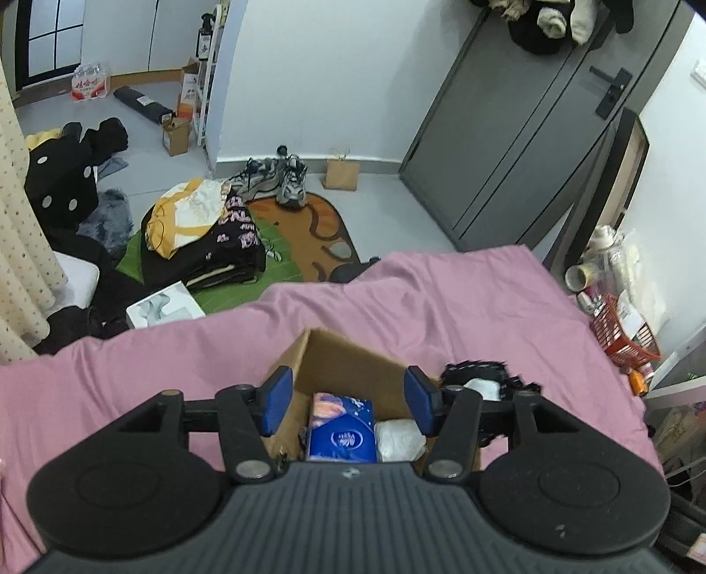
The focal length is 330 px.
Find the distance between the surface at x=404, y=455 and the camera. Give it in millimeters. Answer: The surface at x=404, y=455 has a depth from the camera of 248 mm.
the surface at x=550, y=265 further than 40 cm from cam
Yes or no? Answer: yes
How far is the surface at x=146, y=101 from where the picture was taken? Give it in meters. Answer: The estimated depth of the surface at x=146, y=101 from the camera is 1.208 m.
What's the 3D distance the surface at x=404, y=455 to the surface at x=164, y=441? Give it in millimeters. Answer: Going straight from the surface at x=404, y=455 to the surface at x=164, y=441 covers 230 mm.
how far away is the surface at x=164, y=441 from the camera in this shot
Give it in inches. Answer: The z-distance from the camera to the surface at x=164, y=441 is 2.4 in.
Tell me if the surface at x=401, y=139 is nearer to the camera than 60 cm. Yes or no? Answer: no
